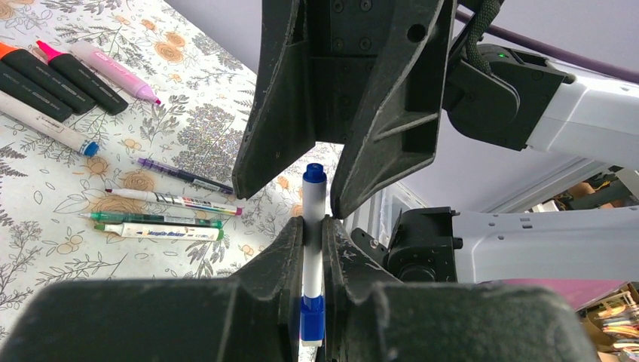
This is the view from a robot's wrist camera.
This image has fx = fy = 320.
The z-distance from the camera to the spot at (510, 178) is 633 mm.
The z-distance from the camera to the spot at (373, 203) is 570 mm.
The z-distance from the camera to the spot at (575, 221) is 291 mm.
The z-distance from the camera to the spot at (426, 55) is 147 mm.
